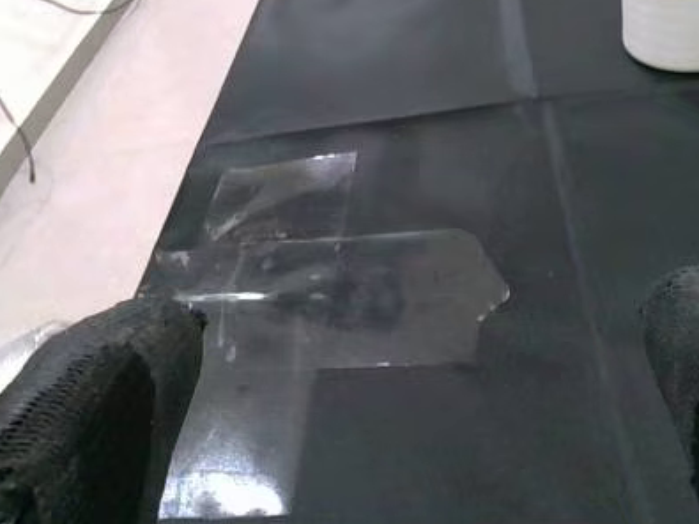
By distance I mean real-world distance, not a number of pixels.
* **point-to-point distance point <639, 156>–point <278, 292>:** 171 mm
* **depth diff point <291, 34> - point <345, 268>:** 146 mm
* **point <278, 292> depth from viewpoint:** 313 mm
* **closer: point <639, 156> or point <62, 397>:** Point <62, 397>
